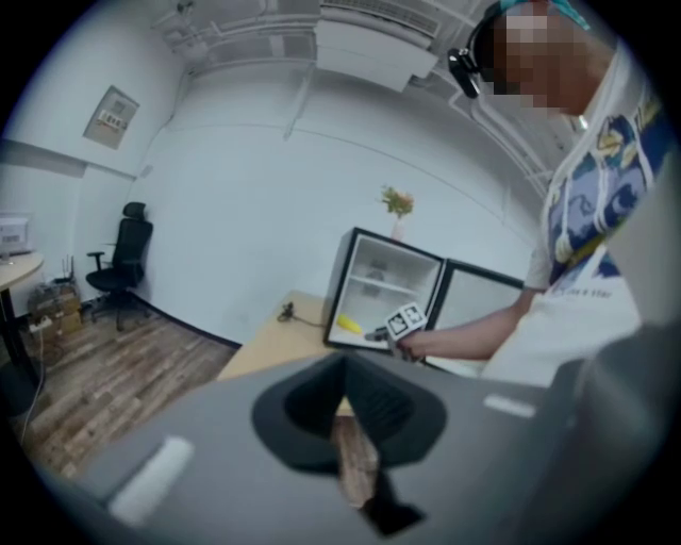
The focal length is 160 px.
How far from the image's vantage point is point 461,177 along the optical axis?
133.1cm

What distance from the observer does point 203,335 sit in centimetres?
124.9

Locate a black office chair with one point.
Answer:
(122, 257)

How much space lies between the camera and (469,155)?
1326mm

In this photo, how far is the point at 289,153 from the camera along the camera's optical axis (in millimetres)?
1145

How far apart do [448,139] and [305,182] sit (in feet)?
5.415

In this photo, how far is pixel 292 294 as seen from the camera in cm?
116.7

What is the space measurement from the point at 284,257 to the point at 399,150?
1421 millimetres

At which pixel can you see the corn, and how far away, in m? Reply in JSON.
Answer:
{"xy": [350, 325], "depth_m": 0.685}

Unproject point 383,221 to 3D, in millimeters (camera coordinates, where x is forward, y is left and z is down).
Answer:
(1293, -350, -427)

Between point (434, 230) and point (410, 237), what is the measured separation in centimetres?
27.8

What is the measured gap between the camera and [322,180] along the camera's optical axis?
3.949 ft

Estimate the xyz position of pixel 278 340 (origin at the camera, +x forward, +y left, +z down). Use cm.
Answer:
(56.1, 24.2, 25.7)

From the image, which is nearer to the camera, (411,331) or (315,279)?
(411,331)

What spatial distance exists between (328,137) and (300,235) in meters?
0.915

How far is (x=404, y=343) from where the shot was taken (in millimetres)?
389

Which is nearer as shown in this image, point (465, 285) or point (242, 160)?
point (465, 285)

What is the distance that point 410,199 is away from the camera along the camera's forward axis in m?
0.699

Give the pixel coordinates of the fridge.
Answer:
(388, 288)

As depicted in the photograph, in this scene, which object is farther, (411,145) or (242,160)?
(411,145)
